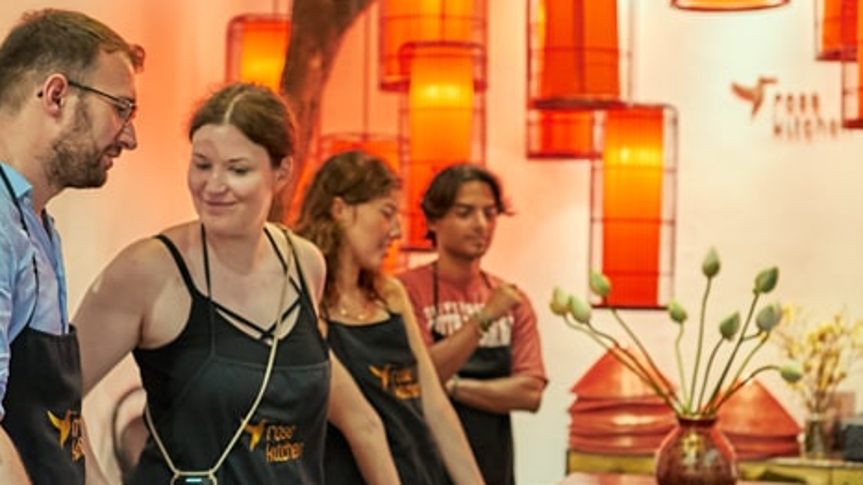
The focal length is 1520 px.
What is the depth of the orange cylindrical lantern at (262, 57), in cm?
584.4
